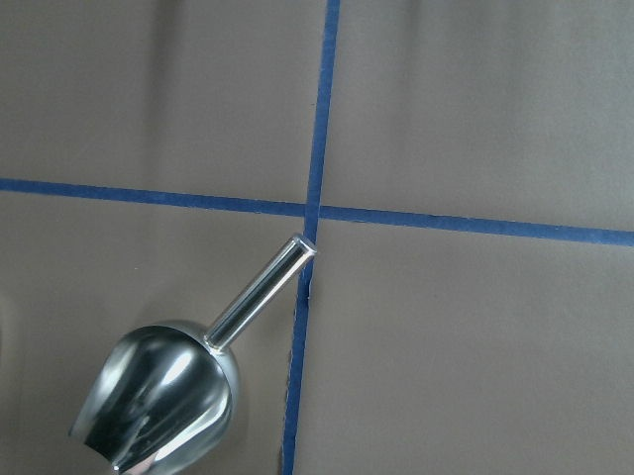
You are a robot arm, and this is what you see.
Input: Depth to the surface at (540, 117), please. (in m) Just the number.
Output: 0.327
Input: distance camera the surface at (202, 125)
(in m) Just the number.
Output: 0.354
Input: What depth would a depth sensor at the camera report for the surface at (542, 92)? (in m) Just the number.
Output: 0.327
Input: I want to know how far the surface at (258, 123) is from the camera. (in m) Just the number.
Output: 0.349
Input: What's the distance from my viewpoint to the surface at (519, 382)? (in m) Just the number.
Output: 0.328
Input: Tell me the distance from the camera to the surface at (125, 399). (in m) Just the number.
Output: 0.321
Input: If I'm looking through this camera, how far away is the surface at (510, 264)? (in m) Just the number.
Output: 0.329
